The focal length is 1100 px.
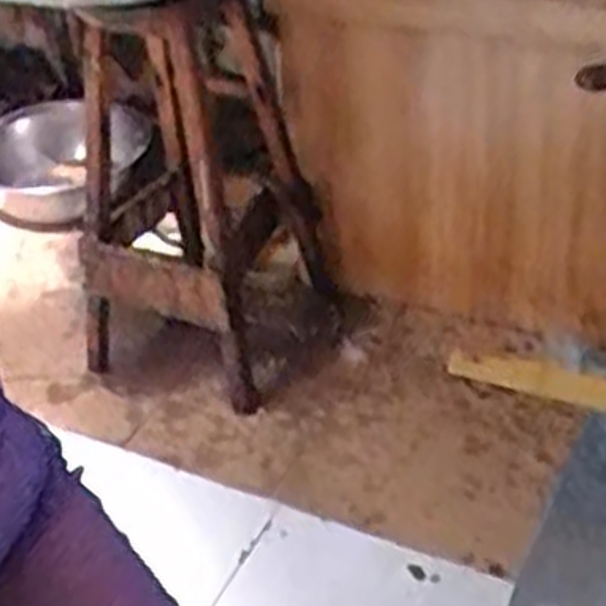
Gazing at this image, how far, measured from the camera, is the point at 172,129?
72.43 inches

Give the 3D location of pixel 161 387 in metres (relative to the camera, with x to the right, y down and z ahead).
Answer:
(-0.245, 0.147, 1.892)

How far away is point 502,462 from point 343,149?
63.4cm

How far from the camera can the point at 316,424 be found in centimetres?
188.7

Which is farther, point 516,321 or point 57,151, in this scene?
point 57,151

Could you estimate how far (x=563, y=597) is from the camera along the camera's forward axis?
2.544 ft

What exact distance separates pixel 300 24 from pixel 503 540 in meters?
0.936

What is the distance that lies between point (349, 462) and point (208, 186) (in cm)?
51.2

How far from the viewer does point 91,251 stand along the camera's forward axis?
1.840 meters

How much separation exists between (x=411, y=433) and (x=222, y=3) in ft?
2.449

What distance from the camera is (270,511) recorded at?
1.766 metres

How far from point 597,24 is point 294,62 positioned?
0.631 meters

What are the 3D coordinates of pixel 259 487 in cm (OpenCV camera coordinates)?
(-7.2, 30.4, 180.0)

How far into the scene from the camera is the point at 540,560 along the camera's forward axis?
81.5 centimetres

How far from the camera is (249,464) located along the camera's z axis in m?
1.821

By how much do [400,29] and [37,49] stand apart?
4.434 feet

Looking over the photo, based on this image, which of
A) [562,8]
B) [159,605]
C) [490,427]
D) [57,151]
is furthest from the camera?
[57,151]

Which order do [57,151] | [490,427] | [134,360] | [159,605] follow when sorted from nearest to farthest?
[159,605] → [490,427] → [134,360] → [57,151]

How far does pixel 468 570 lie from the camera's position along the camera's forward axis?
1.584 meters

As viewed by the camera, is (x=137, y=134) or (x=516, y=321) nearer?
(x=516, y=321)

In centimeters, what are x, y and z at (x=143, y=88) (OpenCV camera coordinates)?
(-39.0, -52.4, 270.7)

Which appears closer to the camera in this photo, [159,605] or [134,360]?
[159,605]

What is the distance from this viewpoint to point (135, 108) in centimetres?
265.1
